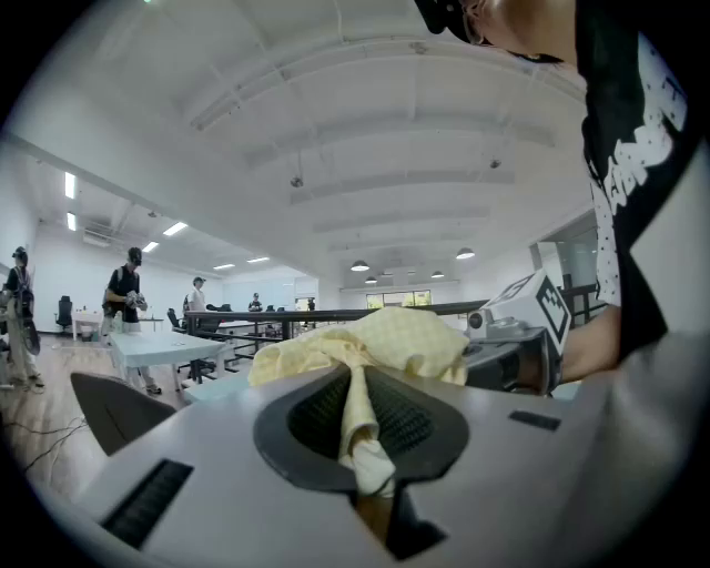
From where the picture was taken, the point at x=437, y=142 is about 240.8 centimetres away.
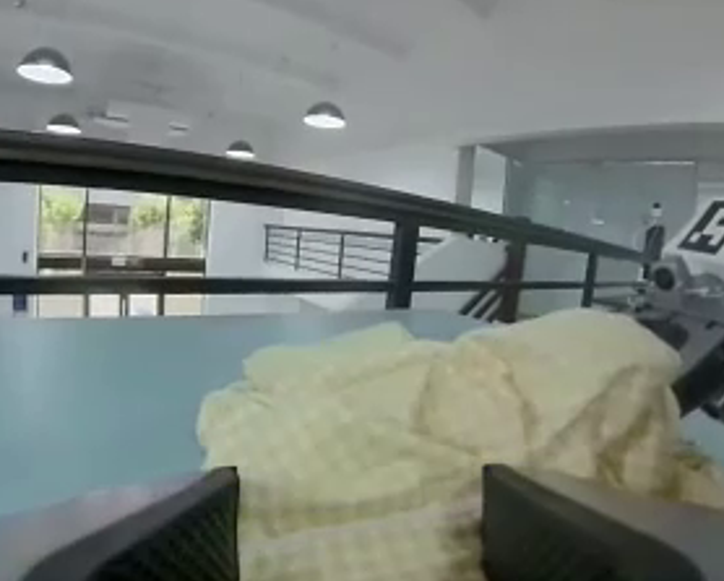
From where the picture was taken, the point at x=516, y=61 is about 417.9 centimetres away.
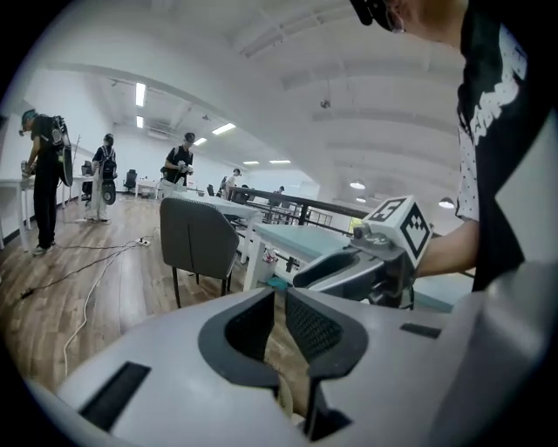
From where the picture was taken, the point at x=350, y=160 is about 499.0 centimetres away.
